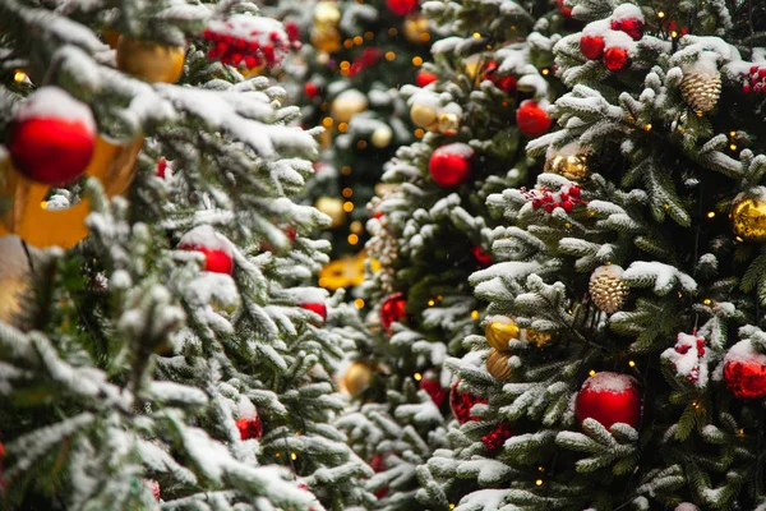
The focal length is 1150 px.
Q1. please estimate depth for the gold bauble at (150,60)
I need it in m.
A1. It's roughly 1.49 meters from the lens.

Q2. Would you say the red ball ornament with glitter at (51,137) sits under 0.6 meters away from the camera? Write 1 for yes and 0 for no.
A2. 0

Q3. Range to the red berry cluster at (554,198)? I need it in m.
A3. Approximately 2.02 meters.

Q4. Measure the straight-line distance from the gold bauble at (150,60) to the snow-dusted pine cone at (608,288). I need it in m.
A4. That's roughly 0.88 meters.

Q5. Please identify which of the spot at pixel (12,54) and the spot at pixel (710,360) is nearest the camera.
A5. That would be the spot at pixel (12,54).

